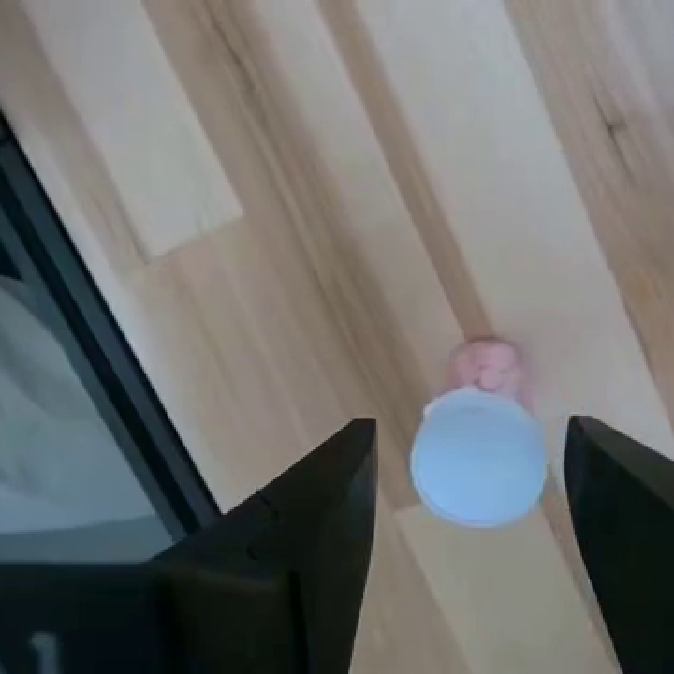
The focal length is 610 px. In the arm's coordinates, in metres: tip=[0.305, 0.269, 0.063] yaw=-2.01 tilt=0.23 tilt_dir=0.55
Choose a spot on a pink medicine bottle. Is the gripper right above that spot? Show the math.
Pink medicine bottle: at (478, 461)
Going straight down, the gripper lands at: (475, 440)
Offset right in the image ~ 0.000 m
Offset up in the image ~ -0.004 m
Image right, in the arm's axes = (cos(yaw), sin(yaw)) = (cos(-2.01), sin(-2.01)) = (-0.425, -0.905)
Image up, in the arm's axes = (-sin(yaw), cos(yaw)) = (0.905, -0.425)
Move = offset right * image right + offset up * image up = 0.000 * (-0.425, -0.905) + (-0.004) * (0.905, -0.425) = (-0.004, 0.002) m
Target = tip + move = (0.305, 0.269) + (-0.004, 0.002) = (0.301, 0.271) m
Length of the move = sqrt((-0.004)**2 + 0.002**2) = 0.004 m
Lined up (within 0.02 m)? 0.004 < 0.02, so yes
